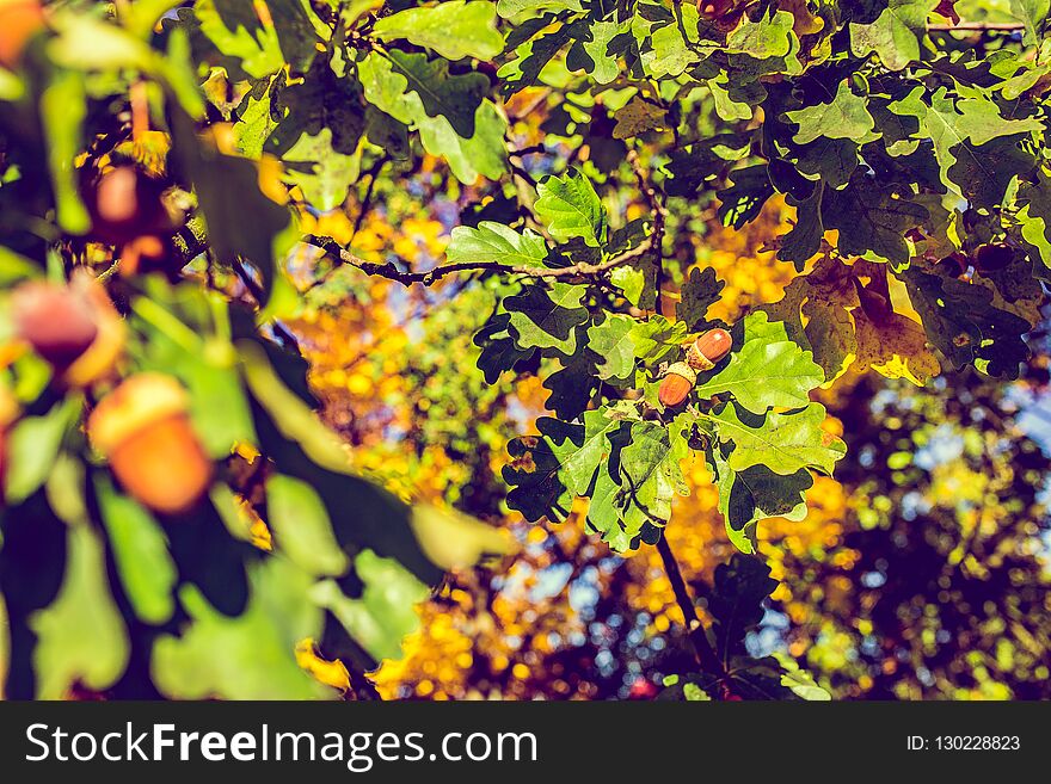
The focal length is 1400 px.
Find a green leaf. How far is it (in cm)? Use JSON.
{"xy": [233, 205], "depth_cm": 30.9}
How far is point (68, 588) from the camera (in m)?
0.30
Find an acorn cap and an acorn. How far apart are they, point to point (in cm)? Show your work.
Acorn cap: at (103, 339), depth ≈ 31.3 cm
Acorn: at (152, 443), depth ≈ 30.2 cm
Offset in the image plane ≈ 2.7 cm
Depth offset = 31.3 - 30.2 = 1.1 cm
Distance = sqrt(offset in the image plane^2 + depth offset^2) = sqrt(2.7^2 + 1.1^2) = 2.9 cm
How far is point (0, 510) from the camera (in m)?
0.31
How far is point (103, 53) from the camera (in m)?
0.29
